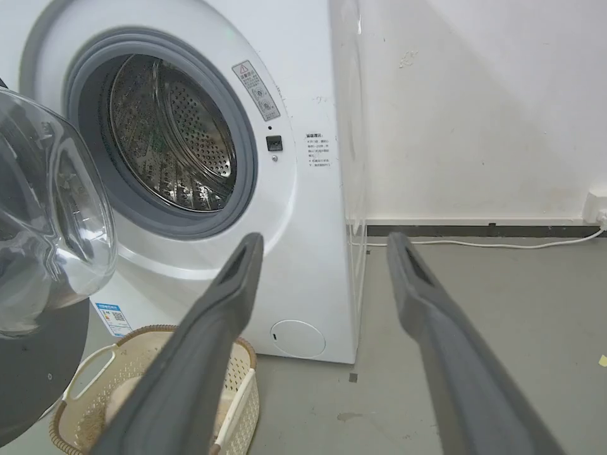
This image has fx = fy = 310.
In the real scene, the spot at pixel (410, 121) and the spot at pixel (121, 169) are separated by 72.6 centimetres, point to point.
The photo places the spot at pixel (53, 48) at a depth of 46.4 centimetres.
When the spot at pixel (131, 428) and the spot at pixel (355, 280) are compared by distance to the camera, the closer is the spot at pixel (131, 428).
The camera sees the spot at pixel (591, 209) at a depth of 84.2 centimetres.
